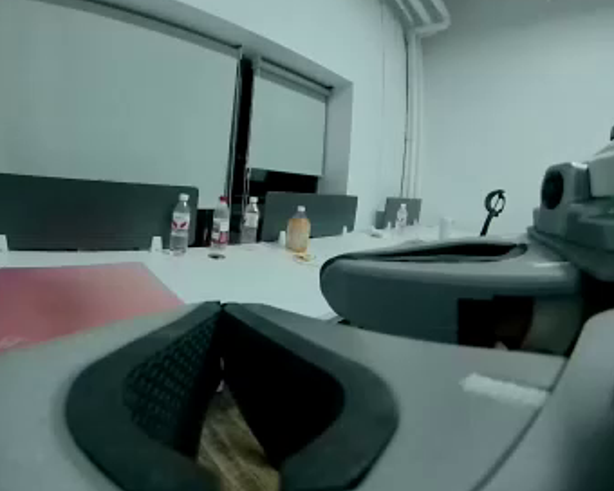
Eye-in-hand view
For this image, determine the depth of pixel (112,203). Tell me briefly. Along the camera's viewing axis, pixel (112,203) is 73.8 cm out.
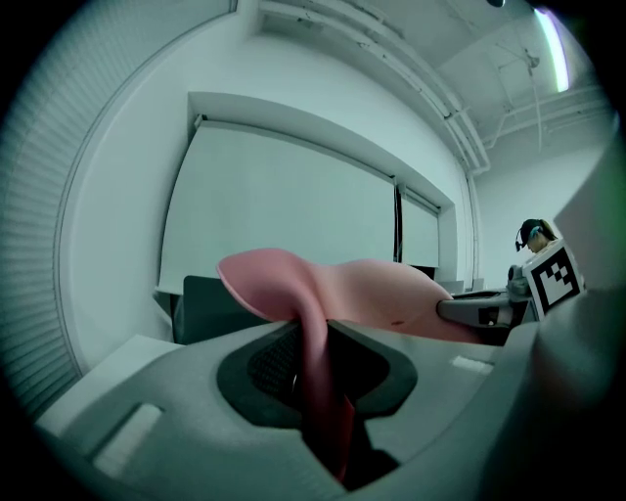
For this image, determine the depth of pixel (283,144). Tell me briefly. Along the camera's viewing axis, pixel (283,144) is 66.1 cm out.
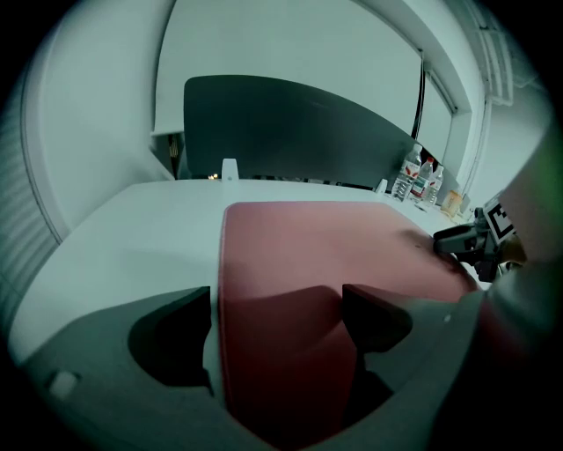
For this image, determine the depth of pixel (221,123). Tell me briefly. Along the camera's viewing axis, pixel (221,123) is 24.3 cm out.
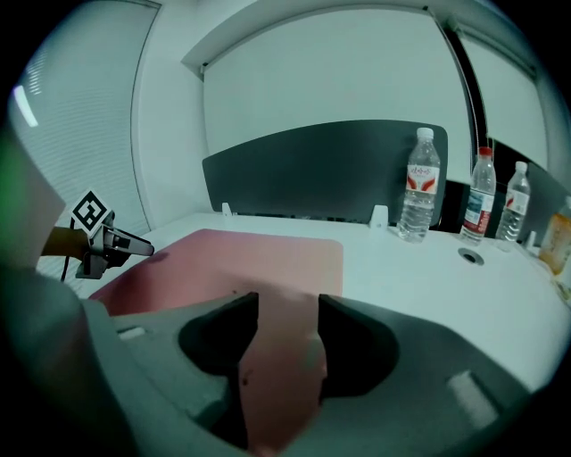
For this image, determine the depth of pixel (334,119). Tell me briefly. Along the camera's viewing axis, pixel (334,119) is 39.3 cm out.
